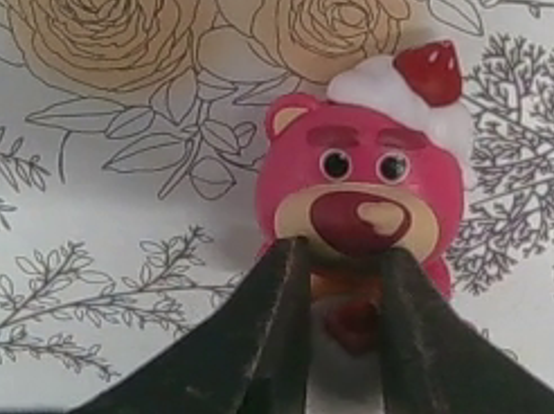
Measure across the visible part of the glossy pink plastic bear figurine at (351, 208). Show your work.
Real size ≈ 3.6 cm
Edges: (263, 231), (472, 178)
Apparent size = √((472 − 263)² + (231 − 178)²) = 216 px
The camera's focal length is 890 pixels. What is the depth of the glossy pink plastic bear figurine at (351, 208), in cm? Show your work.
Distance from the camera = focal length × real size ÷ apparent size = 890 × 3.6 ÷ 216 = 14.8 cm
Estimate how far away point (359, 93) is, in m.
0.148
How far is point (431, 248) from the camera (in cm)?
14.5
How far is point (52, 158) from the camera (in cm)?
17.6
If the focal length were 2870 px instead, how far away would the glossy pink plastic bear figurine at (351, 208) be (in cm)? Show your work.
Distance from the camera = focal length × real size ÷ apparent size = 2870 × 3.6 ÷ 216 = 47.8 cm
